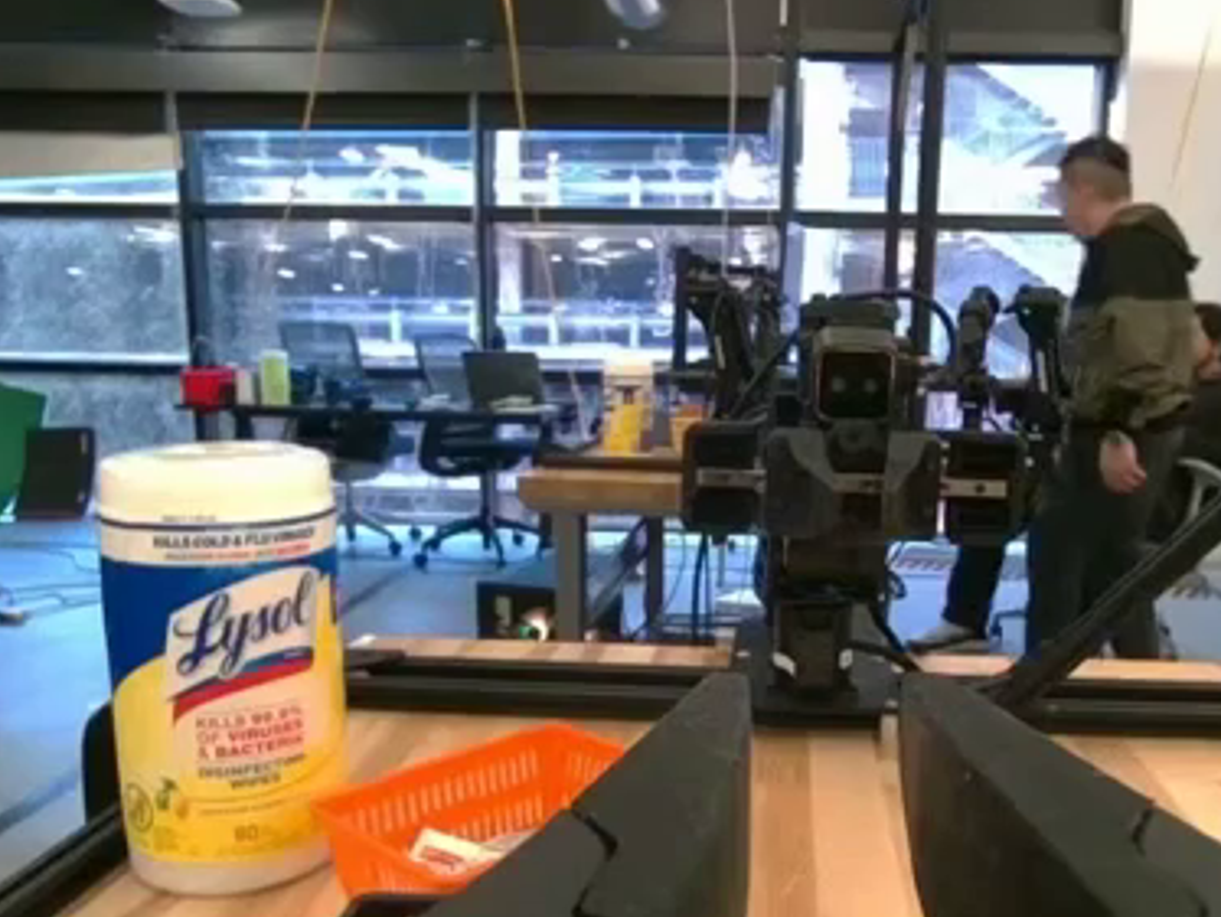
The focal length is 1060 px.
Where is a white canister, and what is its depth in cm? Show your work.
Location: (217, 513)
Edge pixels: (213, 443), (237, 893)
Span in the image = √((237 − 213)² + (893 − 443)²) = 451 px
Physical span ≈ 22.3 cm
Distance from the camera = focal length × physical span / span in the image = 1060 × 22.3 / 451 = 52.4 cm
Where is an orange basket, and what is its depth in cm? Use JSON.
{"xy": [491, 791], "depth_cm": 57.5}
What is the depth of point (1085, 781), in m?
0.080
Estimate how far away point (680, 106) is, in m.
4.519
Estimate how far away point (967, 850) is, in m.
0.084
